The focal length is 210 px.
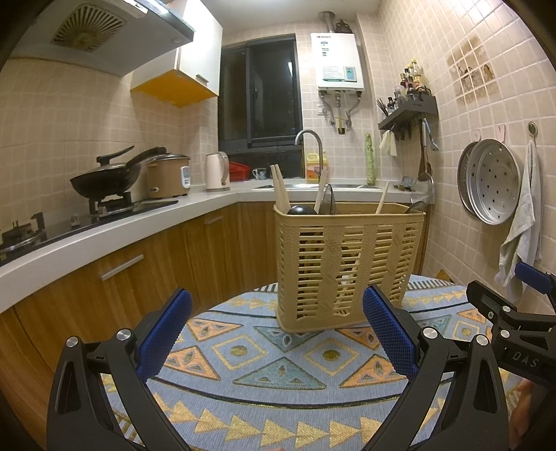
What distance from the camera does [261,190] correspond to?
1.08 meters

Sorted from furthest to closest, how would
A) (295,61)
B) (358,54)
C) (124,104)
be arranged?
(295,61) → (358,54) → (124,104)

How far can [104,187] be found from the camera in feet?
1.80

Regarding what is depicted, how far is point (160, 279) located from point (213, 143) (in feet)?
4.36

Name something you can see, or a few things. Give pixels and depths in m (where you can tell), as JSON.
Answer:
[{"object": "black wok", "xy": [104, 179], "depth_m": 0.524}, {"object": "patterned tablecloth", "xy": [278, 382], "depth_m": 0.169}, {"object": "rice cooker", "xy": [169, 175], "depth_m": 1.013}, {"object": "black ladle bowl", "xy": [300, 210]}, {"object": "beige slatted utensil basket", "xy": [347, 264], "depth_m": 0.223}]

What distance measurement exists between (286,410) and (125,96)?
144.9 centimetres

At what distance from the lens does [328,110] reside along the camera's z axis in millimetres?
1388

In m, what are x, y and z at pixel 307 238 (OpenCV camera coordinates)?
(0.029, 0.008, 0.209)

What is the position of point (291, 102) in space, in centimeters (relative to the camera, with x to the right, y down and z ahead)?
(10.4, -101.1, 148.4)

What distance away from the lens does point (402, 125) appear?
1011 mm

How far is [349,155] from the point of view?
57.79 inches

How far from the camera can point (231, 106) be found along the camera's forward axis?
1592 millimetres

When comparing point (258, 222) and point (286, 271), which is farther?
point (258, 222)

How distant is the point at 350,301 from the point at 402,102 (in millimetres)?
991

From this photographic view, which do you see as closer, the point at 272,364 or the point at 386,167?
the point at 272,364

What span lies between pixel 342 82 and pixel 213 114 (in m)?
1.03

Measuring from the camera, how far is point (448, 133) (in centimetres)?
65.5

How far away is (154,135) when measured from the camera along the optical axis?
1.12 metres
